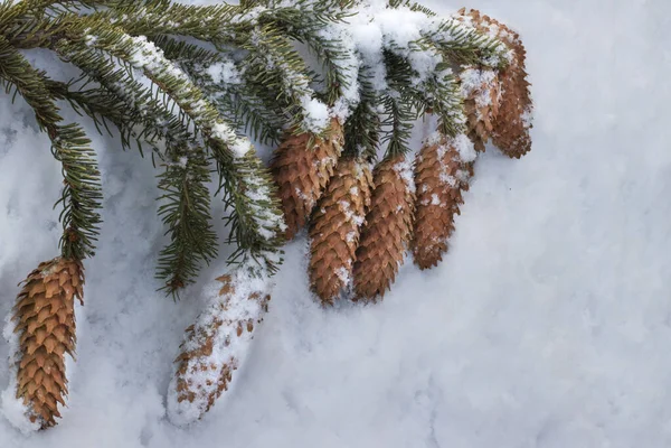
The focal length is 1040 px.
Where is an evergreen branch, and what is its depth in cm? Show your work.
Position in the image: (216, 138)
Edges: (113, 28), (279, 243)
Span in pixels = √((279 - 113)² + (243 - 28)²) = 272 px
Actual span ≈ 19.3 cm
Depth = focal length · actual span / span in pixels = 1040 · 19.3 / 272 = 73.8 cm
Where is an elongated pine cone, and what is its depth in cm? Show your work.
Position in the image: (47, 336)
Edges: (36, 423), (56, 258)
Span in pixels = √((56 - 36)² + (423 - 258)²) = 166 px
Actual span ≈ 11.6 cm
Depth = focal length · actual span / span in pixels = 1040 · 11.6 / 166 = 72.7 cm
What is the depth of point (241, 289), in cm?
78.6
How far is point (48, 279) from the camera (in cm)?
72.8
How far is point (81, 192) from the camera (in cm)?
73.1
